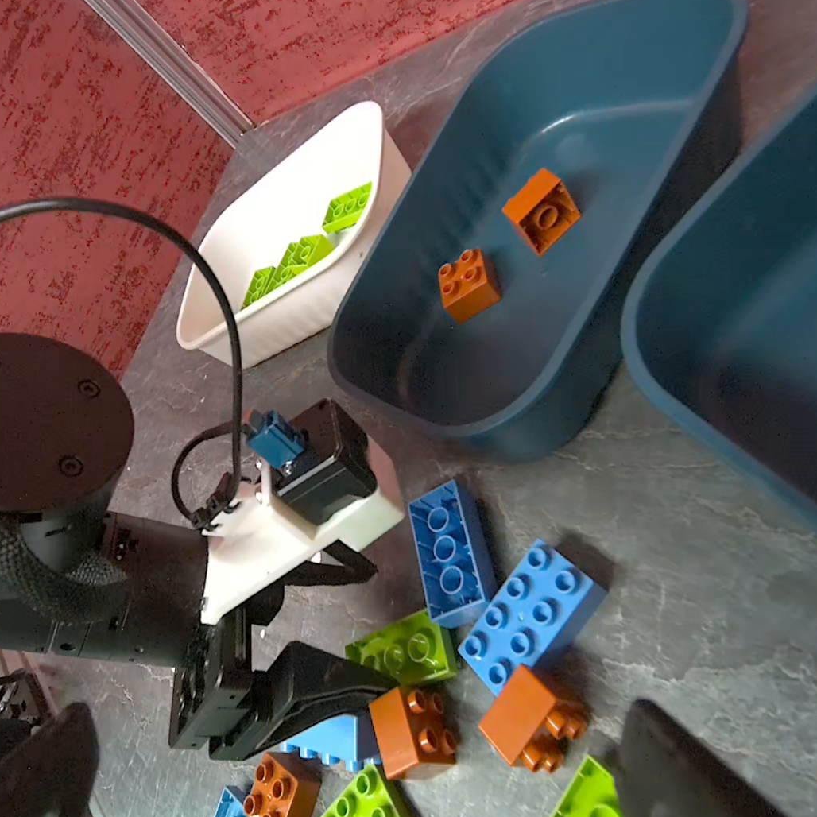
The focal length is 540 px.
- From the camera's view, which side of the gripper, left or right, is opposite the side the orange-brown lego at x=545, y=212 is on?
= left
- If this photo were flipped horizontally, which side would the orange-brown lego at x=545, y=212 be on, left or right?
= left
